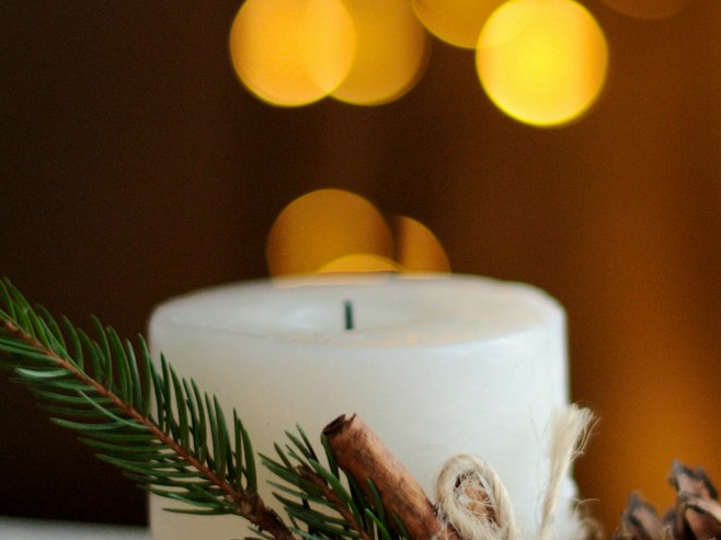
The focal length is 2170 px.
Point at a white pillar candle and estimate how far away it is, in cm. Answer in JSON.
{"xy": [307, 382], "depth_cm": 36.3}
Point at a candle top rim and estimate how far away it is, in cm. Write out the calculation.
Pixel: (365, 311)
Edge pixels: (155, 311), (561, 308)
Apparent span = √((561 − 155)² + (311 − 308)²) = 406 px
True span ≈ 7.4 cm
Depth = focal length × true span / apparent span = 2170 × 7.4 / 406 = 39.6 cm
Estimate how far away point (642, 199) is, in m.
0.517
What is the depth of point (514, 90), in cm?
52.3
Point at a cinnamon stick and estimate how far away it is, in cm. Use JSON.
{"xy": [432, 535], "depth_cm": 35.2}
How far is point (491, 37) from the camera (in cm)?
52.5
